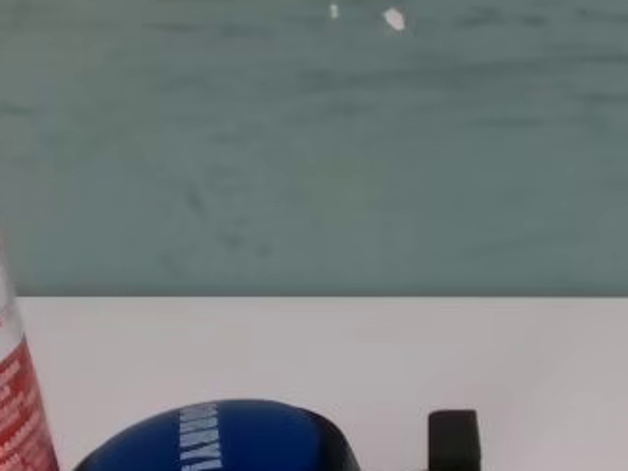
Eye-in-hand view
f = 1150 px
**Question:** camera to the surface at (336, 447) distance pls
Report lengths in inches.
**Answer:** I'd estimate 12.5 in.

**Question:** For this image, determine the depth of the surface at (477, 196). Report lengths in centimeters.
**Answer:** It's about 49.6 cm away.

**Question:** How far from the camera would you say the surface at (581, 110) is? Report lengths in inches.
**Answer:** Roughly 18.4 in.

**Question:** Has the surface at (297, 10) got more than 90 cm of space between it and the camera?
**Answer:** no

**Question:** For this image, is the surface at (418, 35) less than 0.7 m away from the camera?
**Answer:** yes

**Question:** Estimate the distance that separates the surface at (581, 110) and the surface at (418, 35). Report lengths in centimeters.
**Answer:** Close to 7.5 cm.

